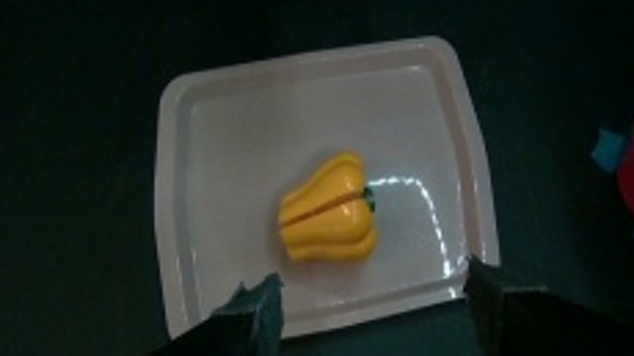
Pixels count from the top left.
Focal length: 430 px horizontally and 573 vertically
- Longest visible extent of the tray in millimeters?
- 228 millimeters
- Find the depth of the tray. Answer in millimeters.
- 308 millimeters
